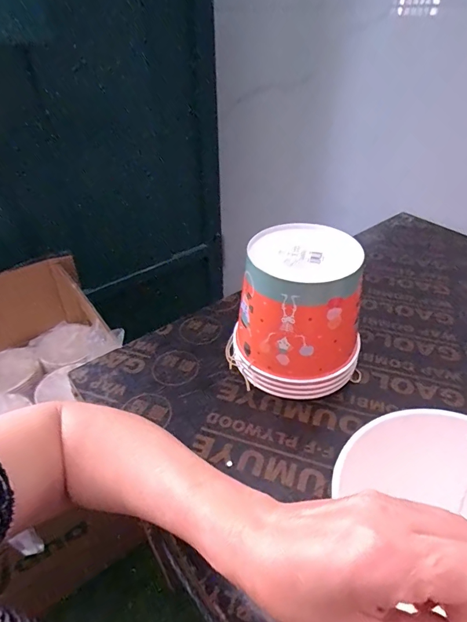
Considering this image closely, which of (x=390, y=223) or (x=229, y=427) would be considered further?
(x=390, y=223)

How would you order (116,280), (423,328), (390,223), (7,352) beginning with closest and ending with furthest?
1. (423,328)
2. (390,223)
3. (7,352)
4. (116,280)

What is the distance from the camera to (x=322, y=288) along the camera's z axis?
0.406 meters

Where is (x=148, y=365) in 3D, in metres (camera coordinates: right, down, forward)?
(-0.117, 0.075, 0.536)

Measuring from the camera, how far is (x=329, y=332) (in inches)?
17.20

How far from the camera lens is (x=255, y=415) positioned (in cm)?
46.9

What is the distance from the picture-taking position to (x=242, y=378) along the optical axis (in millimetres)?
515

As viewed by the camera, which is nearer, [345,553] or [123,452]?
[345,553]

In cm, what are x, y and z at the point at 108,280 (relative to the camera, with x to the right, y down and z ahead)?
(-43.7, -10.6, 136.3)

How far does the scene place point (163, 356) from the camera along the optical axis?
21.57 inches

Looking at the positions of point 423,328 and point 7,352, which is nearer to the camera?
point 423,328

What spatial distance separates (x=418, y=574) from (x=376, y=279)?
1.989ft

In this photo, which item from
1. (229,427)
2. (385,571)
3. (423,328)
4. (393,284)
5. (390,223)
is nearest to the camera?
(385,571)

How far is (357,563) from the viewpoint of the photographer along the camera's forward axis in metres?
0.166

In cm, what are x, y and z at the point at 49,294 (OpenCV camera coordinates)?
(-52.3, -4.7, 110.7)

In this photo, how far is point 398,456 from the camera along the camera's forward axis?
0.962 ft

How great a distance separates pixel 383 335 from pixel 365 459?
0.334 metres

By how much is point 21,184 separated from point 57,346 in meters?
0.681

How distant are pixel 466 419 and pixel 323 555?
19.1 centimetres

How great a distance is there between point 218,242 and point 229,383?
1190 millimetres

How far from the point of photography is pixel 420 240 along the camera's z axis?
83.0cm

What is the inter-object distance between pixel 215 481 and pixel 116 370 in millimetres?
313

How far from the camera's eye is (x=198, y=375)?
0.524 m
